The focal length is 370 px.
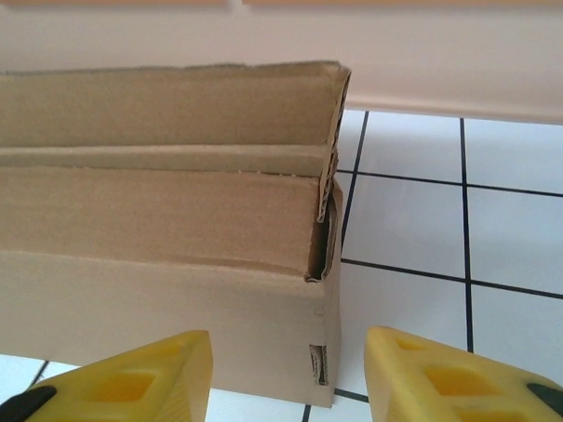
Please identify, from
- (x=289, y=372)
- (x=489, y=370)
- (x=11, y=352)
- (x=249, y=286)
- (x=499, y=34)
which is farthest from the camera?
(x=499, y=34)

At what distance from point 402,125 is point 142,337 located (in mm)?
328

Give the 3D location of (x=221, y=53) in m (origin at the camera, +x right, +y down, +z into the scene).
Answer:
(-0.073, -0.193, 0.450)

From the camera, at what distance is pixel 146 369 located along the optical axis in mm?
71

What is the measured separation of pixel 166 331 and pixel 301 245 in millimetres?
96

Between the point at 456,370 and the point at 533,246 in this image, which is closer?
the point at 456,370

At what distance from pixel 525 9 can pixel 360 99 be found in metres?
0.172

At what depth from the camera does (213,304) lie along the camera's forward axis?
0.152m

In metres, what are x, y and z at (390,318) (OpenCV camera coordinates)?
(0.080, 0.079, 0.269)

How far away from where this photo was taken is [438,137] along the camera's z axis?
0.380 m

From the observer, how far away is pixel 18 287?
0.180 meters

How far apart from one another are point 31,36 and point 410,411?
0.647m

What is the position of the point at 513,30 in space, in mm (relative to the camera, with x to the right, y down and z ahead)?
(219, -171, 346)

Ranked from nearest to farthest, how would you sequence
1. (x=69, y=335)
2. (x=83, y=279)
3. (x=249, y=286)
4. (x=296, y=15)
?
(x=249, y=286)
(x=83, y=279)
(x=69, y=335)
(x=296, y=15)

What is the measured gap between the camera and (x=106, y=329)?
0.201m

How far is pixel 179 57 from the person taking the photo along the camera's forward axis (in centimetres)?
47.0

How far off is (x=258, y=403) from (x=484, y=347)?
0.158m

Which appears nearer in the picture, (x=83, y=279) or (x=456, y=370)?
(x=456, y=370)

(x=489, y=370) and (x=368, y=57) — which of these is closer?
(x=489, y=370)

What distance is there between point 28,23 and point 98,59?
0.099 meters

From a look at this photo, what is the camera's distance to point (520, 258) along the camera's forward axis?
0.939 ft

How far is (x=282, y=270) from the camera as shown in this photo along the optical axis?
129mm

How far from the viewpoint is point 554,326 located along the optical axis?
252 millimetres
